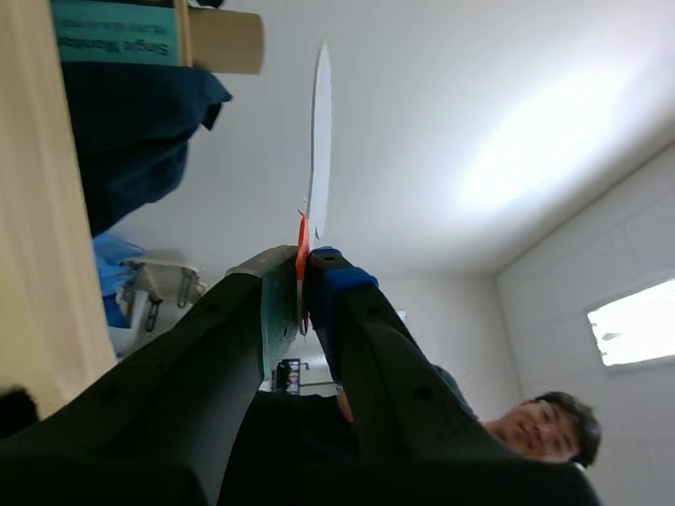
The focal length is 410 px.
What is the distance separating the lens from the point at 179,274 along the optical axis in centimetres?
215.3

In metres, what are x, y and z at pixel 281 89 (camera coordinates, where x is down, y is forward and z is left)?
(-0.461, 1.172, 0.180)

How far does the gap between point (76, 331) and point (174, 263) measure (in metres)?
1.72

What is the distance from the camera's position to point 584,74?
1.18 metres

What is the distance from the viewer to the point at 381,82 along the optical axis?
3.844 ft

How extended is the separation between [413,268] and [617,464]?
1.33 metres

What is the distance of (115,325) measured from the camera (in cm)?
204.7

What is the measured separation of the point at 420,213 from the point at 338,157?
565mm

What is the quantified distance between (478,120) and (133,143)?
1.11 meters

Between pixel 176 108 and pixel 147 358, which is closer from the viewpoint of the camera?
pixel 147 358

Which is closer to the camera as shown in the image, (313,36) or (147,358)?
(147,358)

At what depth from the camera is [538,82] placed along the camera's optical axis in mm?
1196

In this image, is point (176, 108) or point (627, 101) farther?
point (627, 101)

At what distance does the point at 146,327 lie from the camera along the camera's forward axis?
2.42 m

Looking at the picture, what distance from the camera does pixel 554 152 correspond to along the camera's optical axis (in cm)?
149.5

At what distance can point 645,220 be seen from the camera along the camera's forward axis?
1578 mm

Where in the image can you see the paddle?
(320, 137)

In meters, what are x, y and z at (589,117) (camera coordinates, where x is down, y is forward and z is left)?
(-0.436, 1.333, -0.800)

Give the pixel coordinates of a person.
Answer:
(547, 428)
